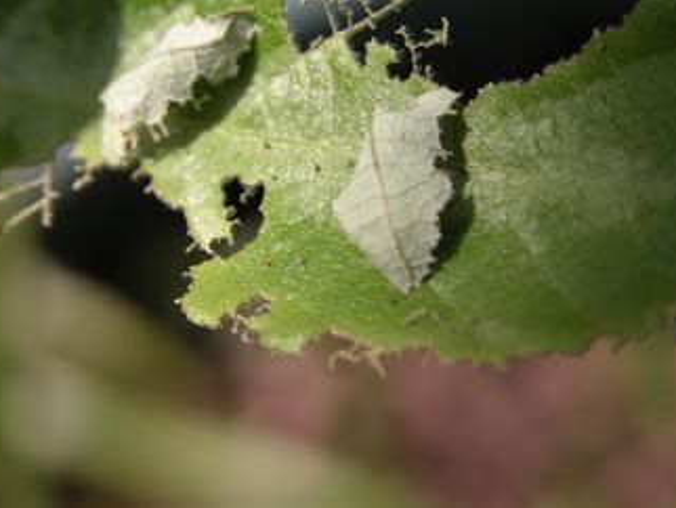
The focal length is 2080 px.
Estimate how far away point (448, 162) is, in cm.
13.7
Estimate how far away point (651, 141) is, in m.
0.13
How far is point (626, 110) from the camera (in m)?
0.13
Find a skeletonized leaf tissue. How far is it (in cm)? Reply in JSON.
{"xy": [399, 189], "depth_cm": 13.6}
